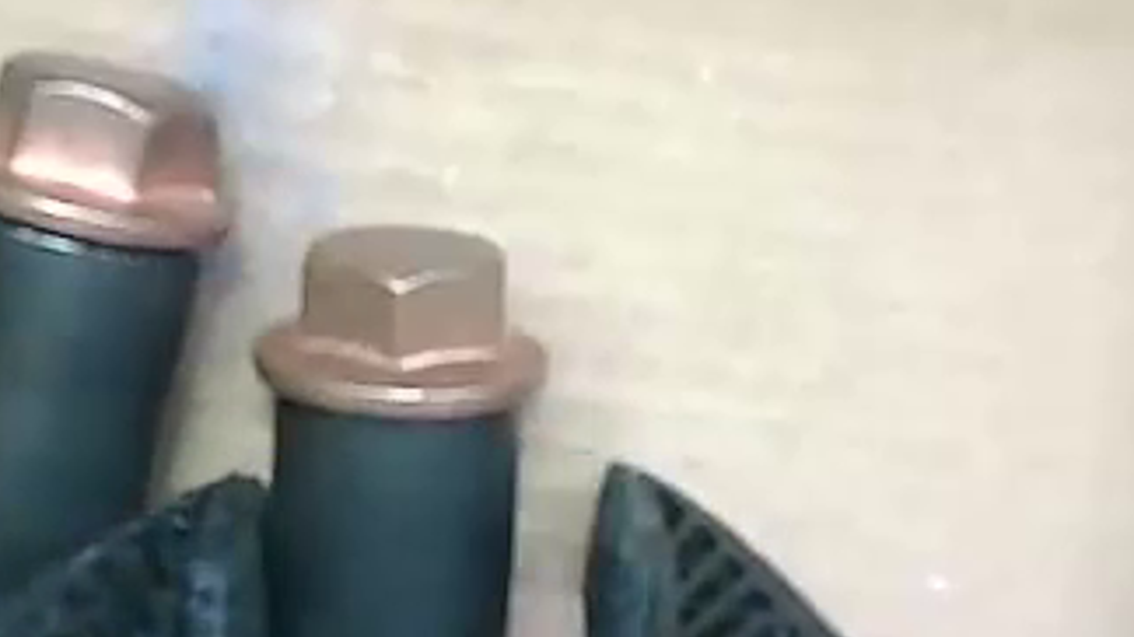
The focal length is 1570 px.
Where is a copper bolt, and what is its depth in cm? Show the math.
Pixel: (103, 152)
Edges: (73, 233), (115, 63)
Apparent size = √((115 - 73)² + (233 - 63)²) = 175 px
Physical size ≈ 1.1 cm
Depth = focal length · physical size / apparent size = 1570 · 1.1 / 175 = 9.9 cm
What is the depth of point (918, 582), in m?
0.12
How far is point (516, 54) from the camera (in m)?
0.12
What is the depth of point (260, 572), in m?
0.11
